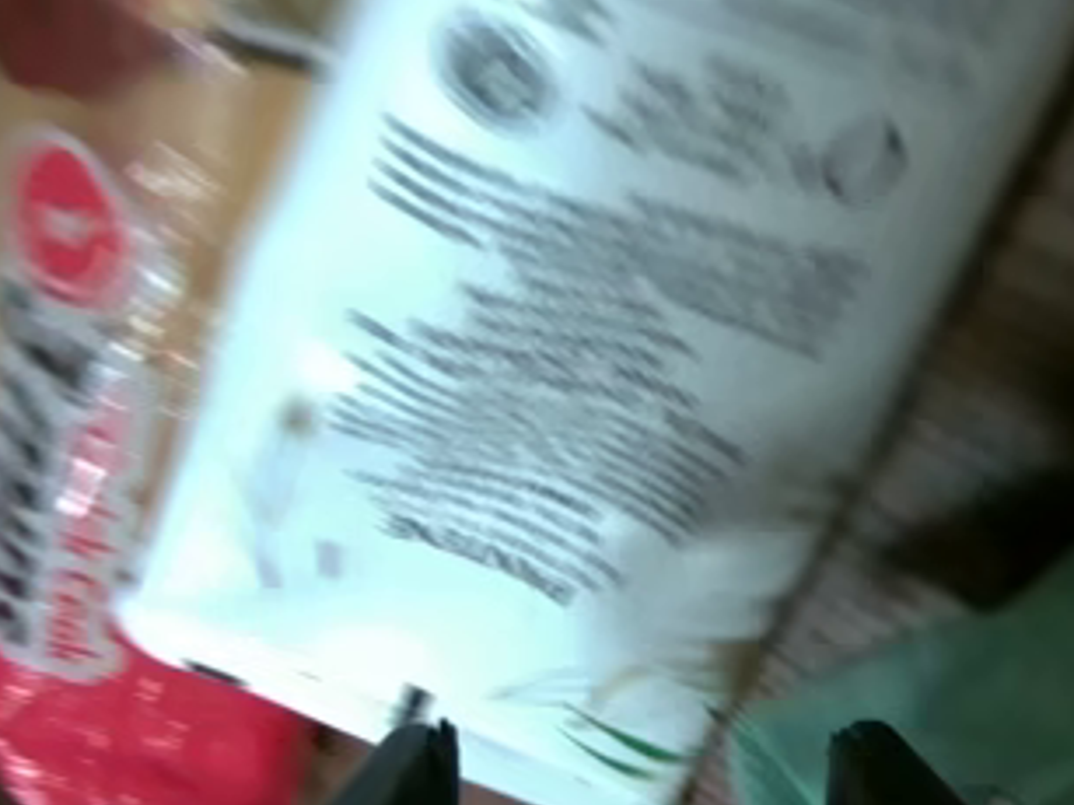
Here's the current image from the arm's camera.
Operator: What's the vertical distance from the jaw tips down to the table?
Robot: 1.7 inches
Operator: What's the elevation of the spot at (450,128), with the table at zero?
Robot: 1.8 inches
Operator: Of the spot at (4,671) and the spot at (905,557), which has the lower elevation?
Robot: the spot at (905,557)
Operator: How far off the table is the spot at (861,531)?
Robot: 0.0 inches
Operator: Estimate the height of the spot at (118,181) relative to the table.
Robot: 1.5 inches
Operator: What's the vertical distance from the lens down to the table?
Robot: 4.3 inches
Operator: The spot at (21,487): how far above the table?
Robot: 1.6 inches
